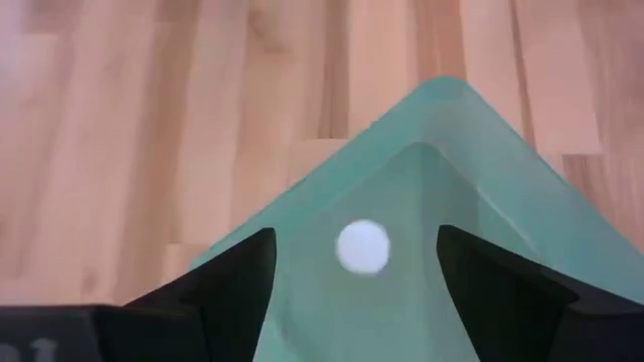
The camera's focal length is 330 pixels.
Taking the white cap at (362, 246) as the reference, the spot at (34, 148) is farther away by 5.2 centimetres.
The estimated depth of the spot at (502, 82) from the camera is 25.3 centimetres.
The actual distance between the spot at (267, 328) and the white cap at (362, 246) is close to 8.7 centimetres.
